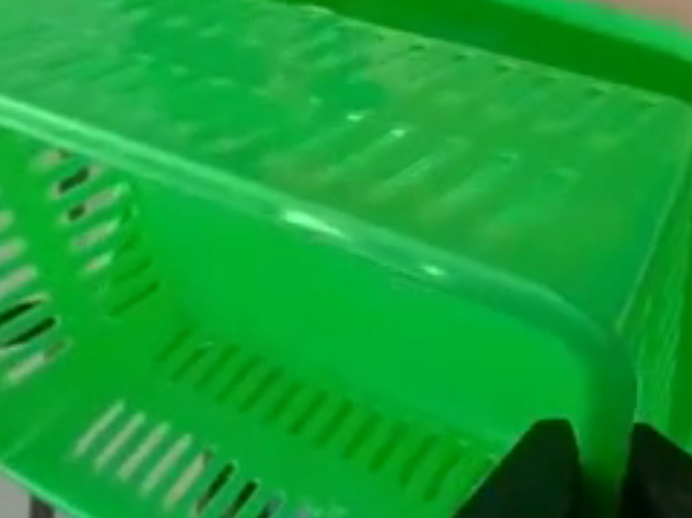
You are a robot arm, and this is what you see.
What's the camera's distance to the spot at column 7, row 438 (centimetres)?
Estimated at 22.1 cm.
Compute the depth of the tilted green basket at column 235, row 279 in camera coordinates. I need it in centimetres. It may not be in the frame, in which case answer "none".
22.3 cm, roughly.
